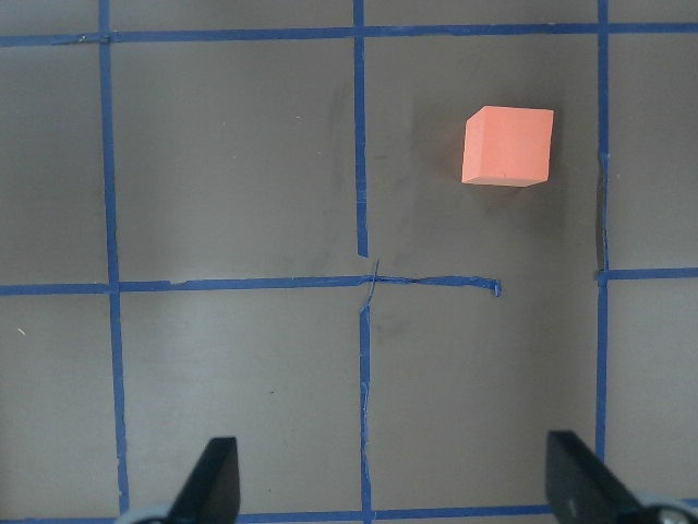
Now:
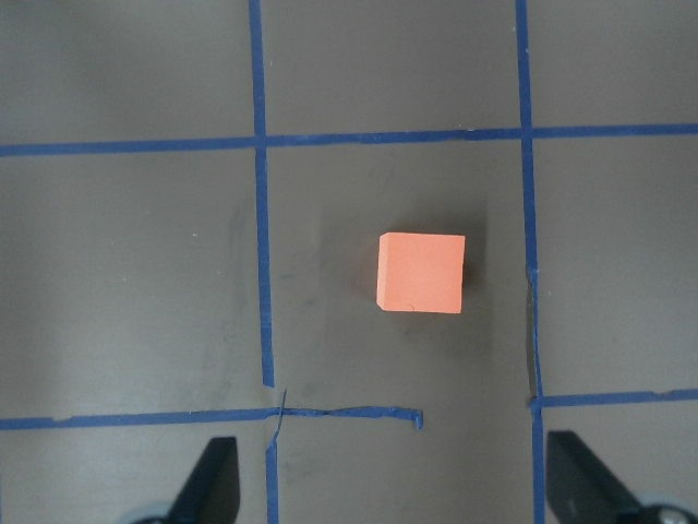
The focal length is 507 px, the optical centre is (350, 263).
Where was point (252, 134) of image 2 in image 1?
[351, 25]
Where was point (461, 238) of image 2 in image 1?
[551, 112]
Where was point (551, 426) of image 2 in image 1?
[615, 296]
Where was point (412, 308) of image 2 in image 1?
[504, 174]
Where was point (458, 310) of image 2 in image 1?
[546, 178]
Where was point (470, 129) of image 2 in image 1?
[551, 23]
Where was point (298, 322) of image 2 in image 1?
[390, 199]
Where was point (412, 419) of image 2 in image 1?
[491, 288]
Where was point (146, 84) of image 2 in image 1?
out of view
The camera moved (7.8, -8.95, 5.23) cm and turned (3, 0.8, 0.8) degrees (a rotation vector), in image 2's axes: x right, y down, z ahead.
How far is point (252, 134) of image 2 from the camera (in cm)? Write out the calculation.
In image 1: (351, 25)
Lens distortion: small
Without the rotation = (351, 25) rotated by (-3, -0.8, -0.8) degrees = (341, 57)
Disparity in x = 341 - 252 = 89 px
Pixels from centre = 341 - 350 = -9 px
Depth = (focal length · move right - pixels from centre · move ahead) / disparity = (507 · 7.8 - (-9) · 5.23) / 89 = (3954.6 - (-47.07)) / 89 = 4001.67 / 89 = 45.0 cm
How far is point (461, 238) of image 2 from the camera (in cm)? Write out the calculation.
In image 1: (551, 112)
Lens distortion: small
Without the rotation = (551, 112) rotated by (-3, -0.8, -0.8) degrees = (538, 139)
Disparity in y = 139 - 238 = -99 px
Pixels from centre = 139 - 263 = -124 px
Depth = (focal length · move down - pixels from centre · move ahead) / disparity = (507 · (-8.95) - (-124) · 5.23) / (-99) = (-4537.65 - (-648.52)) / (-99) = -3889.13 / (-99) = 39.3 cm
